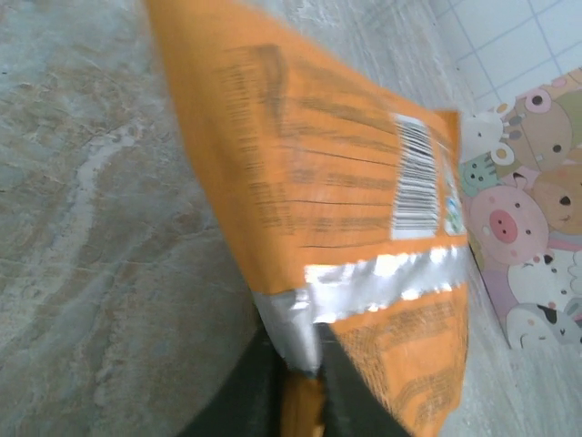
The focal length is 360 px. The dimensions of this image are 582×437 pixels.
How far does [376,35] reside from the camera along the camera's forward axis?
1.147 feet

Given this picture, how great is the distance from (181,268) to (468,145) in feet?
0.950

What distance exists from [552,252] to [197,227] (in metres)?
0.285

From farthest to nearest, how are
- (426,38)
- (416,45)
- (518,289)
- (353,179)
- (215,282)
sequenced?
(426,38) > (416,45) > (518,289) > (215,282) > (353,179)

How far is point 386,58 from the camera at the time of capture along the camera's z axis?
0.343 m

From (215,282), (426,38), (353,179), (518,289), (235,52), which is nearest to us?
(235,52)

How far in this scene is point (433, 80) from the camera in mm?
437

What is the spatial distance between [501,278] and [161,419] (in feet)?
1.000

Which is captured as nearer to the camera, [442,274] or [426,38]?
[442,274]

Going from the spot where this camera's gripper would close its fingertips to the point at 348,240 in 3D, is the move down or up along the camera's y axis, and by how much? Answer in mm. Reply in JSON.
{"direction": "up", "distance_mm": 27}

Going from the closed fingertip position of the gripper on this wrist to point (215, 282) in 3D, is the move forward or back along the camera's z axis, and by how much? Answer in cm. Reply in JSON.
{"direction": "forward", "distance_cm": 3.6}

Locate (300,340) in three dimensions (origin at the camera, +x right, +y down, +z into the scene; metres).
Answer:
(0.002, 0.024, 0.073)

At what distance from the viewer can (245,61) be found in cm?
7.5

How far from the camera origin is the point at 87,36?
5.06 inches

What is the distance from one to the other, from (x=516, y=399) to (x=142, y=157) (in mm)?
335

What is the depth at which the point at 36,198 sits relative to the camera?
10.0 cm

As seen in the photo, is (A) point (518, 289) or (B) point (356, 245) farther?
(A) point (518, 289)

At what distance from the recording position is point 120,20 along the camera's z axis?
14.1 cm

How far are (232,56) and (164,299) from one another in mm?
79

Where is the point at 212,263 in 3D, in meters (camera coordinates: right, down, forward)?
(-0.029, 0.016, 0.133)

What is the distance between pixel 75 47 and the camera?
124 mm

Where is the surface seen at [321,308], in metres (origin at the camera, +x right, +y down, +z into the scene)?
(0.008, 0.021, 0.086)

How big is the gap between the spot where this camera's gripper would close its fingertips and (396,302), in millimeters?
37

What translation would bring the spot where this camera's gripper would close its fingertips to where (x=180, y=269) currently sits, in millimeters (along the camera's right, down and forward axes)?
(-39, -16, 28)

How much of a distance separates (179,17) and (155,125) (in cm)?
6.8

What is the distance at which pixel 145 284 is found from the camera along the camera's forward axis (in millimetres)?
114

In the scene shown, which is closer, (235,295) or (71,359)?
(71,359)
